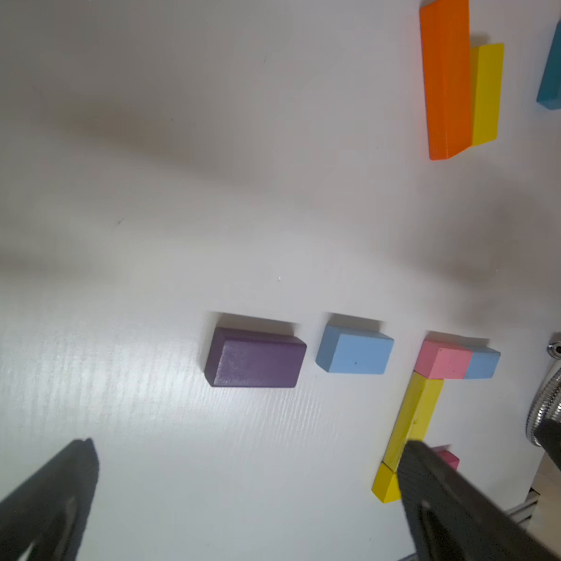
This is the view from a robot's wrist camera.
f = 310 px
Is the orange block seen at (x=434, y=30) to your left, gripper-wise? Yes or no?
=> No
Is the short yellow block seen at (x=487, y=57) to your left, gripper-wise? Yes or no?
=> No
Is the light blue block seen at (x=353, y=351) to your left, gripper-wise? Yes or no?
=> No
How far left or right of the fingertips is the purple block seen at (x=254, y=359)? Reply in plain English.
=> The lateral shift required before the jaws line up with the purple block seen at (x=254, y=359) is 3 millimetres right.
Where is the short yellow block seen at (x=487, y=57) vertically relative to where my hand is pointing, in the wrist camera image? Reply in plain English.
=> The up/down move of the end effector in its own frame that lines it up with the short yellow block seen at (x=487, y=57) is 119 millimetres up.
